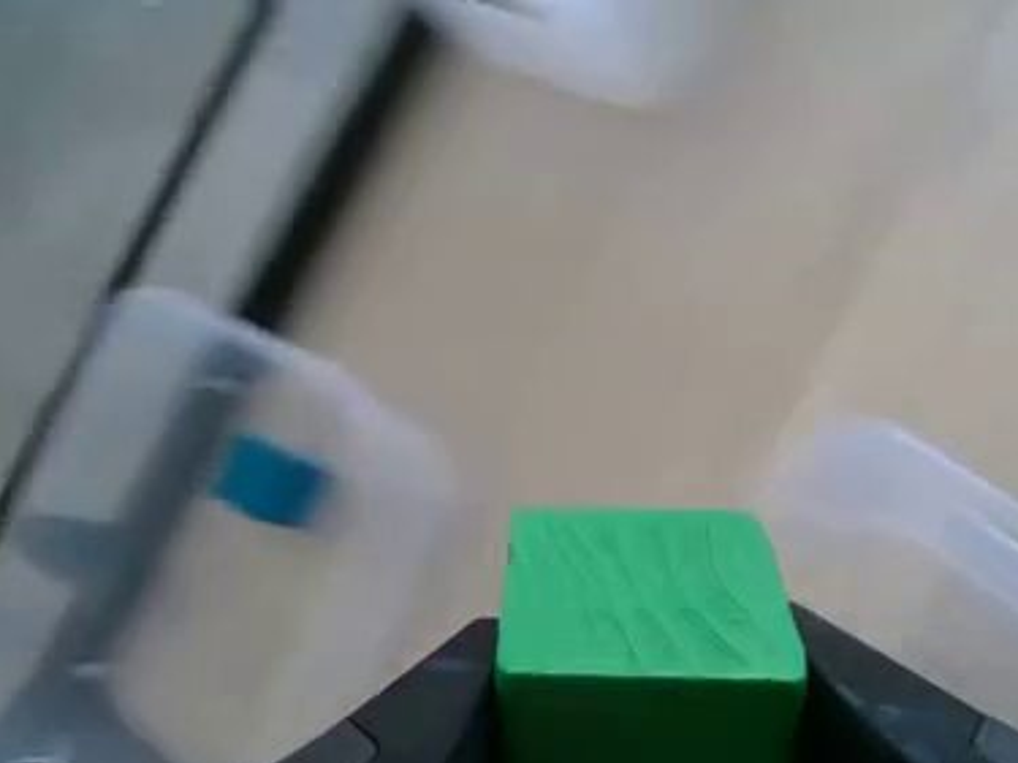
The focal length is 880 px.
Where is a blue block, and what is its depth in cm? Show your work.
Pixel: (272, 481)
Edges: (221, 461), (317, 506)
Apparent span = sqrt((317 - 221)^2 + (506 - 461)^2) = 106 px
Real span: about 4.4 cm
Depth = focal length * real span / apparent span = 880 * 4.4 / 106 = 36.5 cm
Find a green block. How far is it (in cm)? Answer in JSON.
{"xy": [639, 691], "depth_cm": 8.3}
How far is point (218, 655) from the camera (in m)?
0.393
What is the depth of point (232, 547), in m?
0.399
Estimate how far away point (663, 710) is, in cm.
8.4
